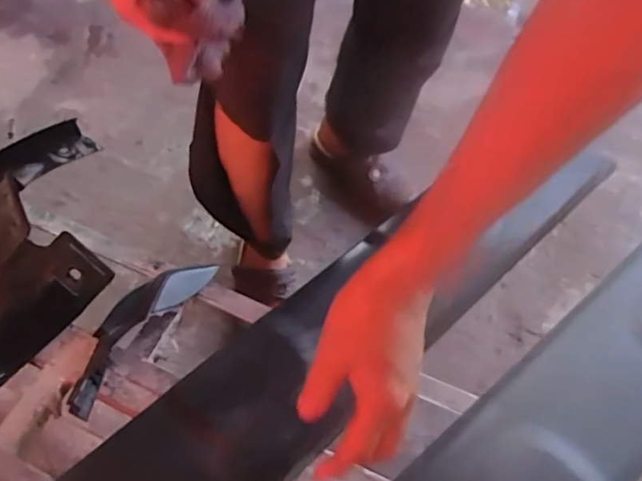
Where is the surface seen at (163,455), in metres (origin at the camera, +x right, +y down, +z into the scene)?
(-0.140, 0.190, 0.481)

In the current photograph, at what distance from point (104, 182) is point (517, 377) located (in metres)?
0.860

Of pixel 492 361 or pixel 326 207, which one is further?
pixel 326 207

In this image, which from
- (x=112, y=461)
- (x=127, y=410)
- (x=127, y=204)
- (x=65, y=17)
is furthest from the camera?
(x=65, y=17)

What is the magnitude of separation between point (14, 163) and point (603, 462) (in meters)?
0.687

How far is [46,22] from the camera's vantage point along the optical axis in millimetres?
1327

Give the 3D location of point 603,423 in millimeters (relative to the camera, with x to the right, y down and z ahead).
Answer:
(249, 164, 526)

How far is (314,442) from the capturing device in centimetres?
50.7

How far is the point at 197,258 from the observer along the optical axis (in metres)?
1.004

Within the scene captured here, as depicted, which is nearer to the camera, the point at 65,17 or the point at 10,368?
the point at 10,368

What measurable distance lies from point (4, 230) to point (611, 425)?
0.598 m

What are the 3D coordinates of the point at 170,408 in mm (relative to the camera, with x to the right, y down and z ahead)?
(-139, 155, 504)

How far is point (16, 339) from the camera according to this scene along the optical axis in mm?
520

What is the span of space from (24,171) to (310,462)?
18.82 inches

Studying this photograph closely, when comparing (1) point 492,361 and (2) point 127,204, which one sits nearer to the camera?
(1) point 492,361

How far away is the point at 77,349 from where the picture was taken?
1.798 ft

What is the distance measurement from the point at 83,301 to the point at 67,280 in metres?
0.026

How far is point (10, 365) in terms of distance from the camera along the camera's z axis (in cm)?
51.8

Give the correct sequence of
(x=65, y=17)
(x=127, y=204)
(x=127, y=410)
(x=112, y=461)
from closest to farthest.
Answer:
(x=112, y=461), (x=127, y=410), (x=127, y=204), (x=65, y=17)

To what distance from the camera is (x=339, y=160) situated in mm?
1107

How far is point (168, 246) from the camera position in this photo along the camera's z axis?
1000 millimetres

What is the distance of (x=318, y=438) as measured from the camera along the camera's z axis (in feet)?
1.672

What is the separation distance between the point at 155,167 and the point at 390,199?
479 mm
